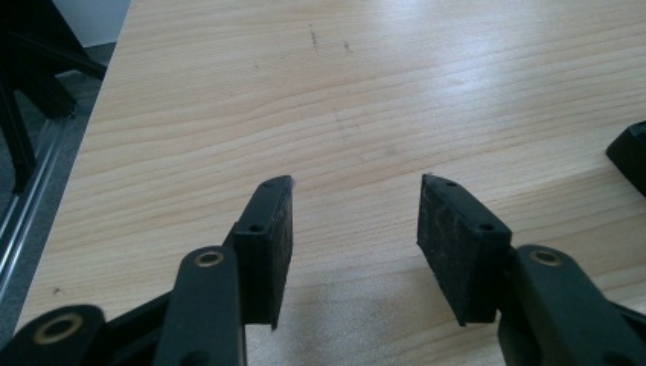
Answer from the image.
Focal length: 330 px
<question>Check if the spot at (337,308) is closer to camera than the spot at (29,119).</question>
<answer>Yes</answer>
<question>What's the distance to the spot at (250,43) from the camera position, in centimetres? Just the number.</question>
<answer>24.1</answer>
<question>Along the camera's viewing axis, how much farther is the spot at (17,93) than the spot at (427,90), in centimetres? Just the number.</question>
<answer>98.0</answer>
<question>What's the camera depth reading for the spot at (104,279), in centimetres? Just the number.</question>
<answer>13.6</answer>
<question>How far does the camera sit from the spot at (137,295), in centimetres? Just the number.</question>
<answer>13.1</answer>
